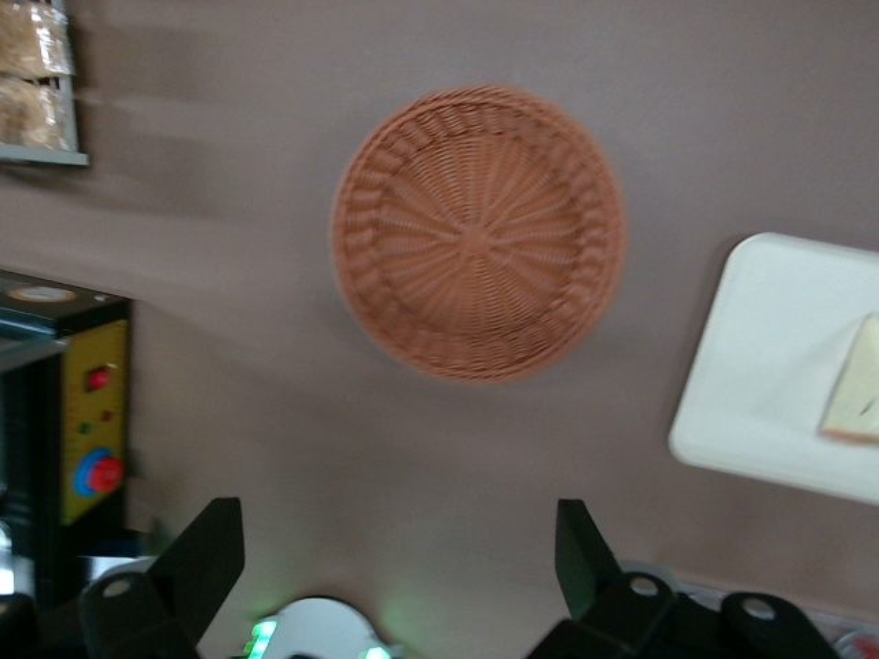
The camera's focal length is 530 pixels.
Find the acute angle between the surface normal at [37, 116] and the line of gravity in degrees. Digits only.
10
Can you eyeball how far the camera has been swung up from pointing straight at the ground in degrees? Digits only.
15
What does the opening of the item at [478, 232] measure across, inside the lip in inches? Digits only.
11
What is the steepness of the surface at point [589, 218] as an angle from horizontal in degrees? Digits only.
55
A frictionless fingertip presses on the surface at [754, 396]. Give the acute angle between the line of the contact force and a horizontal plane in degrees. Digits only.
89
